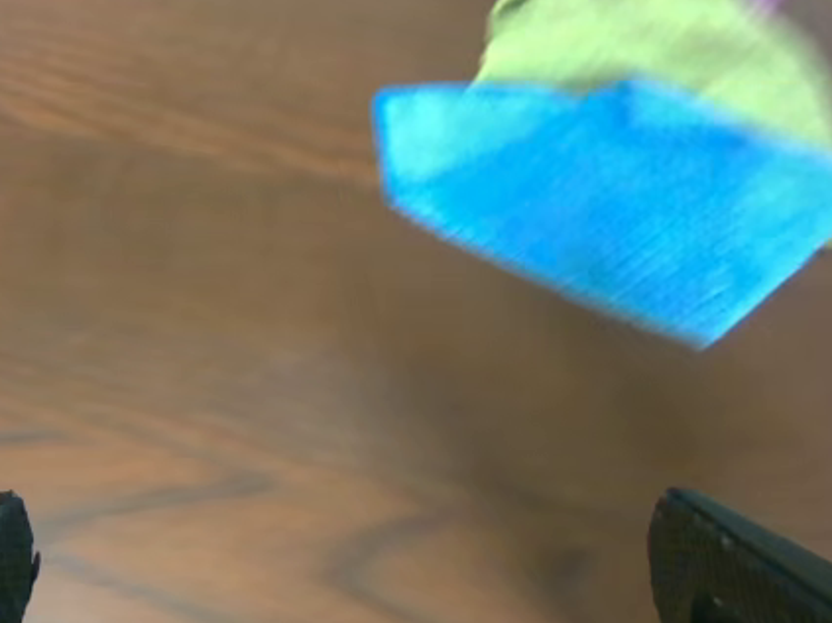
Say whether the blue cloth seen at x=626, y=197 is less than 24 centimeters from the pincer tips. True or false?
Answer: False.
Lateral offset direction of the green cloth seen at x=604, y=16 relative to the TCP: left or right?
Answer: Right.
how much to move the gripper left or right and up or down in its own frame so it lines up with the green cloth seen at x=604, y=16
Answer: Right: 164 millimeters / up: 71 millimeters.
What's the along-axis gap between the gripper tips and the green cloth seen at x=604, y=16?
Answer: About 351 millimeters.
